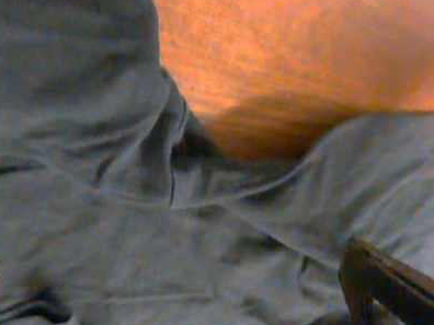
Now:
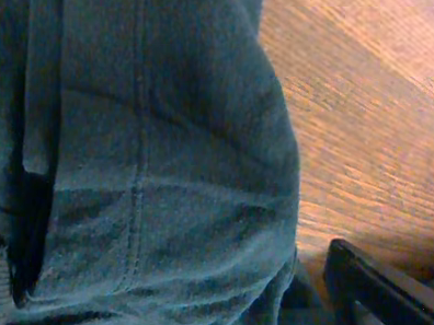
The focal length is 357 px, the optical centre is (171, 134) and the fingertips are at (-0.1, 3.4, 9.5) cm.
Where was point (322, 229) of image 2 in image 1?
[216, 93]
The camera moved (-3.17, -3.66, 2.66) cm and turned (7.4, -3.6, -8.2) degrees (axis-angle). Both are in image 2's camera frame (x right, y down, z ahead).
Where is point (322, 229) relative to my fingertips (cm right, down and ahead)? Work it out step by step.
Same point in image 1: (216, 93)
Lens distortion: small
With the camera's turn undone = (216, 93) rotated by (-7.4, 3.6, 8.2) degrees = (241, 147)
Parallax in y = 147 - 229 = -82 px
Pixels from centre = 147 - 134 = 13 px
Depth = (focal length * move down - pixels from centre * move ahead) / parallax = (357 * (-3.66) - 13 * 2.66) / (-82) = (-1306.62 - 34.58) / (-82) = -1341.2 / (-82) = 16.4 cm
Right of the camera = (x - centre x) * depth / focal length = (322 - 171) * 16.4 / 357 = 6.9 cm
Down from the camera = (y - centre y) * depth / focal length = (229 - 134) * 16.4 / 357 = 4.4 cm
Offset = (right, down, depth) - fingertips = (6.9, 4.4, 16.4) - (-0.1, 3.4, 9.5) = (7.0, 1.0, 6.9) cm
Between the fingers? no
